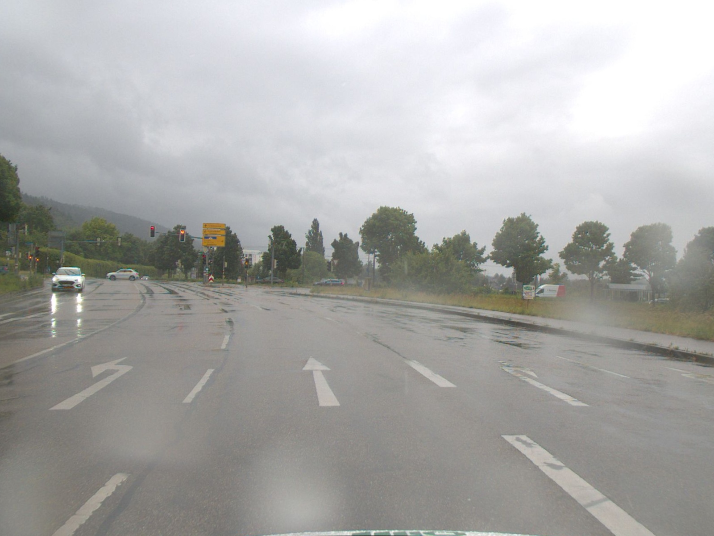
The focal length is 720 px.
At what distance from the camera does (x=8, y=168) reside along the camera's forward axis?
45.2 metres

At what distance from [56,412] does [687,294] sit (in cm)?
6056

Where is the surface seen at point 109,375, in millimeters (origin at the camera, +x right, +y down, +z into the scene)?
(-3886, 1610, 11410)

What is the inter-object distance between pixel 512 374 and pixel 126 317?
1711 centimetres

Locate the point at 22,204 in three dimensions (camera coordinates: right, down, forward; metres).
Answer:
(-25.28, -4.60, 54.98)

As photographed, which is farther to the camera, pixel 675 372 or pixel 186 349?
pixel 186 349

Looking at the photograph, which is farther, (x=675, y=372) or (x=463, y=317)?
(x=463, y=317)

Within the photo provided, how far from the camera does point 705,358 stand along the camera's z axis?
15395mm

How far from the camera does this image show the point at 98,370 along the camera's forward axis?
11828mm

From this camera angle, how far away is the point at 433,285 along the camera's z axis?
235ft

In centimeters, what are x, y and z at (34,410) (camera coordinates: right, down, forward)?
(-378, 159, 853)

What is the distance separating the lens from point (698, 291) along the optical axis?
59.1 meters

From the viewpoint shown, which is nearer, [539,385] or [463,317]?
[539,385]

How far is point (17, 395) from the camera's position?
31.5 ft

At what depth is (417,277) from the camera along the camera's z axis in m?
71.9

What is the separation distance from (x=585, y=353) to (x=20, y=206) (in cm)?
4752

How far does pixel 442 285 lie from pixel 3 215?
4038cm

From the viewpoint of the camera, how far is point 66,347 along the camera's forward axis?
606 inches

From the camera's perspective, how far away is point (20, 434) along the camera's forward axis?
7.21m

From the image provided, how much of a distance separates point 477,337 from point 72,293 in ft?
111

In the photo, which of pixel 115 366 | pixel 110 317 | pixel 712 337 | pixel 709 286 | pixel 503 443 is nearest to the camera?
pixel 503 443

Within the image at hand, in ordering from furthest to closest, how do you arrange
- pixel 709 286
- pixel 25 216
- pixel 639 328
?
pixel 709 286, pixel 25 216, pixel 639 328

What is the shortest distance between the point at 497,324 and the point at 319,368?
1592 centimetres
